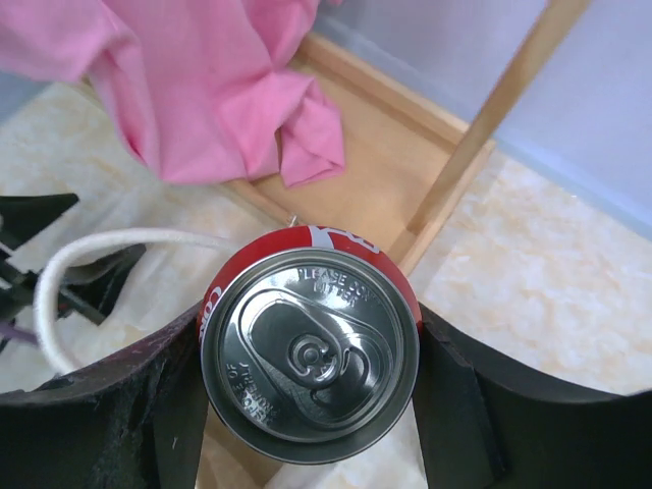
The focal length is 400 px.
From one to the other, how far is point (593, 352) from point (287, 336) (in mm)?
482

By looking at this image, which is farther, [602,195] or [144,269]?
[602,195]

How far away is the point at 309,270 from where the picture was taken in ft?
0.344

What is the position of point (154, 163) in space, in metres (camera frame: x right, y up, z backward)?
(-0.158, 0.078, -0.366)

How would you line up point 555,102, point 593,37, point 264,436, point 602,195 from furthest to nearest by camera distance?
point 602,195
point 555,102
point 593,37
point 264,436

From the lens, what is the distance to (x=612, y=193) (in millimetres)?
514

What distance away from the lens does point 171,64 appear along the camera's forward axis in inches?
13.99

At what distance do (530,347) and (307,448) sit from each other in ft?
1.404

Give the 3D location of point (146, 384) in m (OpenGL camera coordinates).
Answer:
(-0.035, -0.027, -0.077)

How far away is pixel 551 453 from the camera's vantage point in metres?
0.055

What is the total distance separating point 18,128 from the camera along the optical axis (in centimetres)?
50.9

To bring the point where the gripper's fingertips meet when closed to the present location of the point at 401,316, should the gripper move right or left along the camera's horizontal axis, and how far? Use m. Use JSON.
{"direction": "right", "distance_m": 0.024}

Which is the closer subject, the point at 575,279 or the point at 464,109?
the point at 575,279

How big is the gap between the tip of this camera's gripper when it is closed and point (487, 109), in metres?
0.199

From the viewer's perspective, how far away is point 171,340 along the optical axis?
96 mm

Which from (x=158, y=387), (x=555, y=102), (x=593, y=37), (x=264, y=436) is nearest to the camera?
(x=158, y=387)

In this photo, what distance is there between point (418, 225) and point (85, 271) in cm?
33.5

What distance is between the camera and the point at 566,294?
47.4 cm

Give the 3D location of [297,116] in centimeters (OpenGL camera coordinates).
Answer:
(-3.4, 16.0, -48.5)

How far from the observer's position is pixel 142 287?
453mm

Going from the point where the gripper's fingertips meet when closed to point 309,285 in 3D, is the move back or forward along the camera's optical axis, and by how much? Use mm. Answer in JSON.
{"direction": "back", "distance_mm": 44}

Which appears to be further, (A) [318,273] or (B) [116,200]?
(B) [116,200]

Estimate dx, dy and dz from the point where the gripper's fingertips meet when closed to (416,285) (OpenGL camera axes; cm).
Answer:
(11.0, -2.4, -32.1)

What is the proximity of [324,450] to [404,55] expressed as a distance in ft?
1.826

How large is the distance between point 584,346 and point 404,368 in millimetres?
452

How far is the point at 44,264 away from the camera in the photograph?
455mm

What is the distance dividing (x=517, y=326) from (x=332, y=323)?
42.4 cm
